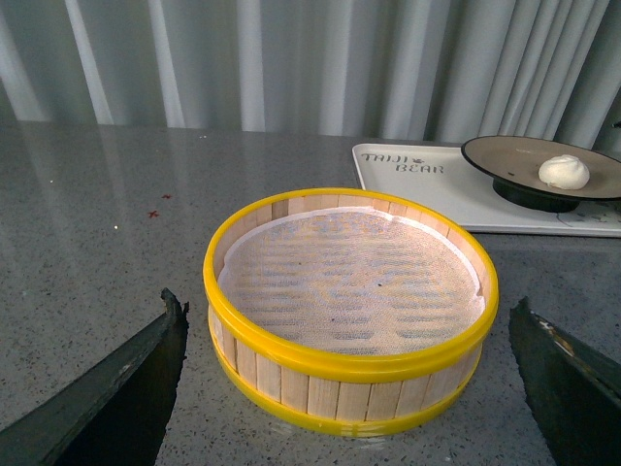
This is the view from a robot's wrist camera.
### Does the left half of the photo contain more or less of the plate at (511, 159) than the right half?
less

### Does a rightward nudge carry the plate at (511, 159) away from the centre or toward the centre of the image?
away from the centre

